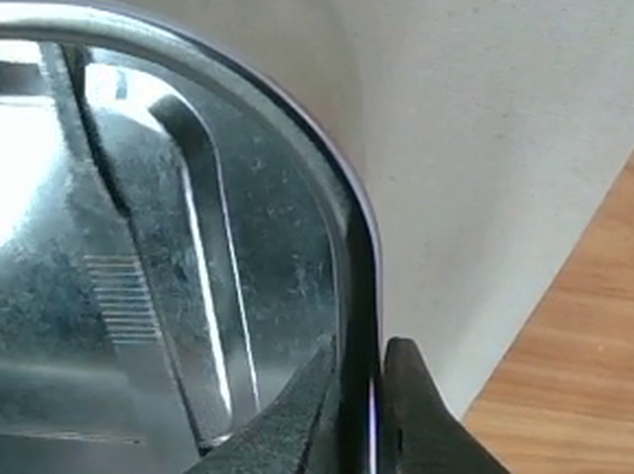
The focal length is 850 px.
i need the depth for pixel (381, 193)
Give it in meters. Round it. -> About 0.20 m
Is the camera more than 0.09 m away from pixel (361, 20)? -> Yes
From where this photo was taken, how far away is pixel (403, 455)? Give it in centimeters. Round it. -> About 9 cm
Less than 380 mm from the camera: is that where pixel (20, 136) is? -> Yes
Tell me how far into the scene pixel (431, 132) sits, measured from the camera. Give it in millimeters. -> About 195 mm
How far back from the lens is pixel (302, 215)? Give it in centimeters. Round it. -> About 16 cm
